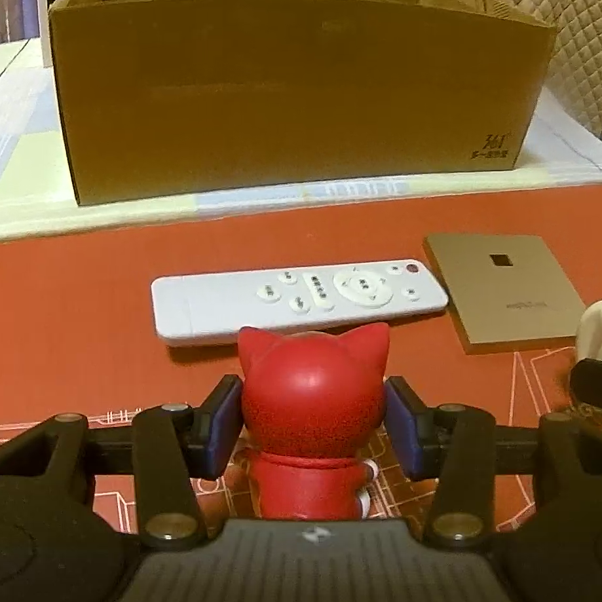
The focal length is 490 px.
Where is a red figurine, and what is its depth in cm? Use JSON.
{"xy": [312, 395], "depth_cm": 12.9}
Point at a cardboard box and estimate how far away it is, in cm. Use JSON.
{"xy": [202, 71], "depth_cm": 24.6}
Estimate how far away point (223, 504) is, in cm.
16.1
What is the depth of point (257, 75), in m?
0.258
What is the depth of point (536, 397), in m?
0.212
